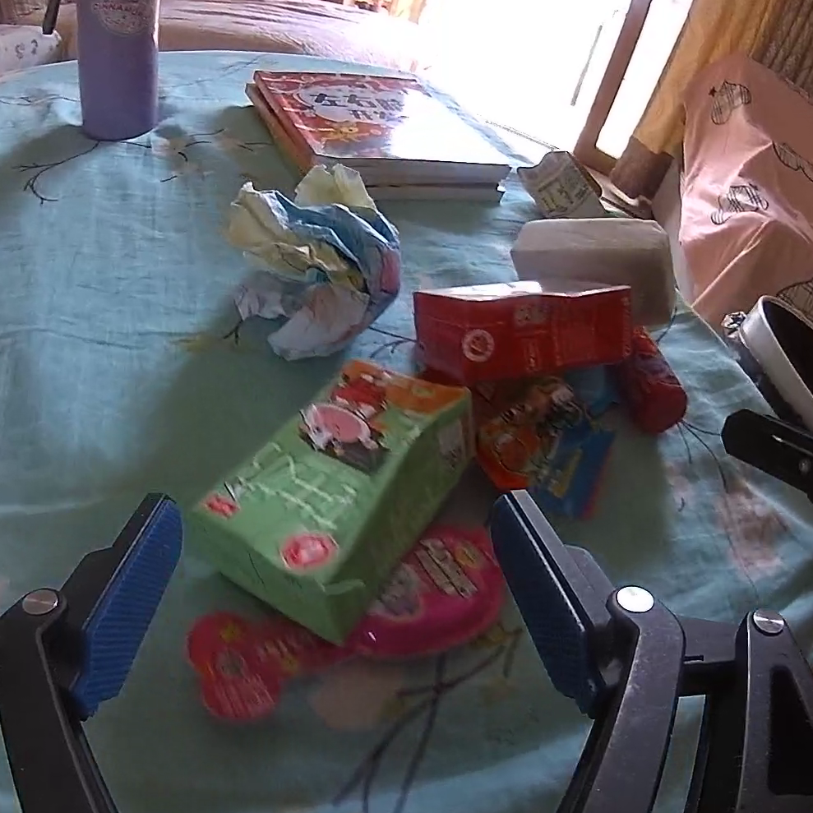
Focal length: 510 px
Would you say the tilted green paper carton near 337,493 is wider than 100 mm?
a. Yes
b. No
b
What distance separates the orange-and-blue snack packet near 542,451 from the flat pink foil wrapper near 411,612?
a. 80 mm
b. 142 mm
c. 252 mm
a
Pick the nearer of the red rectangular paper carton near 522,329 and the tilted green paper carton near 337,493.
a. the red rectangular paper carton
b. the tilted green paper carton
b
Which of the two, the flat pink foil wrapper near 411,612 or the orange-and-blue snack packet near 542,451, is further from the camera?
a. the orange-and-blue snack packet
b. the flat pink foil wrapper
a
